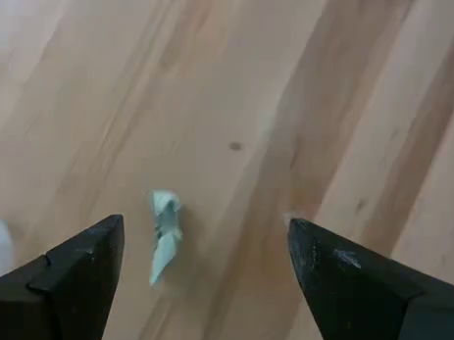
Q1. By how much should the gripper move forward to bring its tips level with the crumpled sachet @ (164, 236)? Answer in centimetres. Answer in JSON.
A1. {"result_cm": 5.3}

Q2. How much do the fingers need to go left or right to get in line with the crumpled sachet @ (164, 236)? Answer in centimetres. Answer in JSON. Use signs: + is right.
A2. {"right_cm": -2.0}

